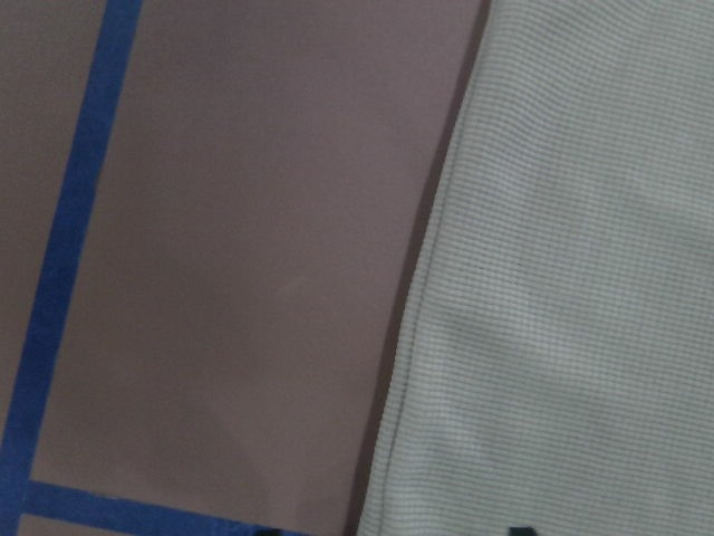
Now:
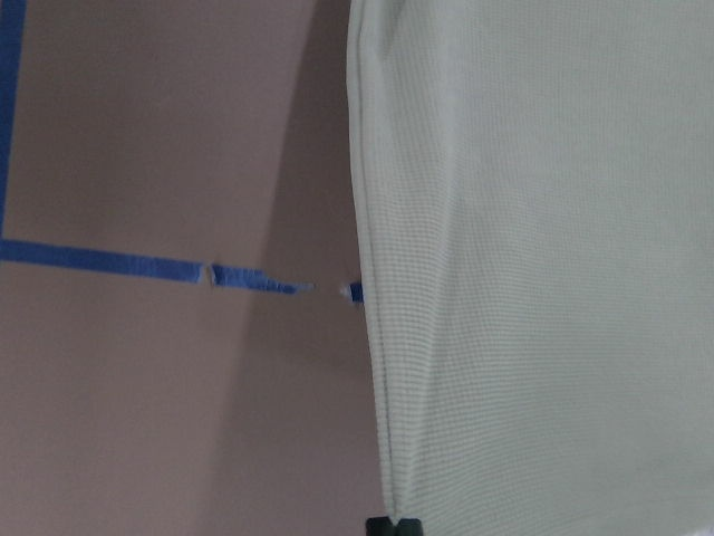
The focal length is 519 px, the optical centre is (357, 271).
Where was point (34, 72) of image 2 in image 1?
[108, 231]
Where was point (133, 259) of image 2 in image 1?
[219, 521]
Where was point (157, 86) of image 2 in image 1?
[285, 260]
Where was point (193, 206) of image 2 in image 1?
[318, 443]
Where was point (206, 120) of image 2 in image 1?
[353, 313]
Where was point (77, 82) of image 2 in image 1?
[169, 248]
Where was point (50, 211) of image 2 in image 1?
[106, 439]
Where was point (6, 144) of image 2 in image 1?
[54, 335]
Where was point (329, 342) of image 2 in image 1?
out of view
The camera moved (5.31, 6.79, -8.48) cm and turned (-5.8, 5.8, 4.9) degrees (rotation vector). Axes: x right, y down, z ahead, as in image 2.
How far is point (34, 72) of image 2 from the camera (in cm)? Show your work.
Match in image 1: (108, 231)
Lens distortion: small
With the camera's turn undone = (108, 231) rotated by (5.8, -5.8, -4.9) degrees = (31, 199)
Shift in y = 199 − 72 = 127 px
Pixels from centre = 199 − 271 = -72 px
Depth = (focal length × move down − pixels from centre × move ahead) ÷ shift = (519 × 6.79 − (-72) × (-8.48)) ÷ 127 = (3524.01 − 610.56) ÷ 127 = 2913.45 ÷ 127 = 22.9 cm
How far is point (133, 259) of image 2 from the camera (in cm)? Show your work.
Match in image 1: (219, 521)
Lens distortion: small
With the camera's turn undone = (219, 521) rotated by (5.8, -5.8, -4.9) degrees = (188, 478)
Shift in y = 478 − 259 = 219 px
Pixels from centre = 478 − 271 = 207 px
Depth = (focal length × move down − pixels from centre × move ahead) ÷ shift = (519 × 6.79 − 207 × (-8.48)) ÷ 219 = (3524.01 − (-1755.36)) ÷ 219 = 5279.37 ÷ 219 = 24.1 cm
